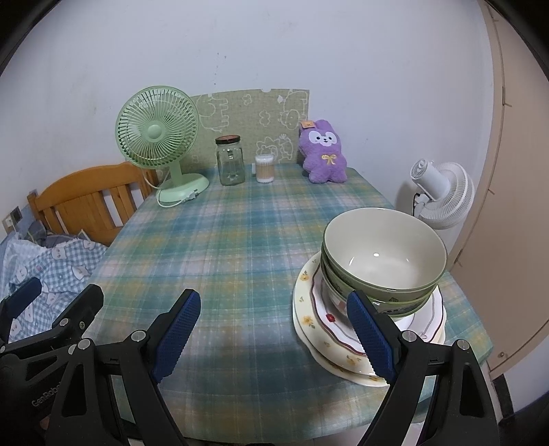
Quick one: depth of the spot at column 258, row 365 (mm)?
209 mm
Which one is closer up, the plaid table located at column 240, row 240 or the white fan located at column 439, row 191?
the plaid table
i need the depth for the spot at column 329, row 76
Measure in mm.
530 mm
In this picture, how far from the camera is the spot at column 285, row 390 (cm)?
18.4 cm
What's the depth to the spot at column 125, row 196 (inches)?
26.9 in
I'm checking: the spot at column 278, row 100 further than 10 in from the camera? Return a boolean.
true
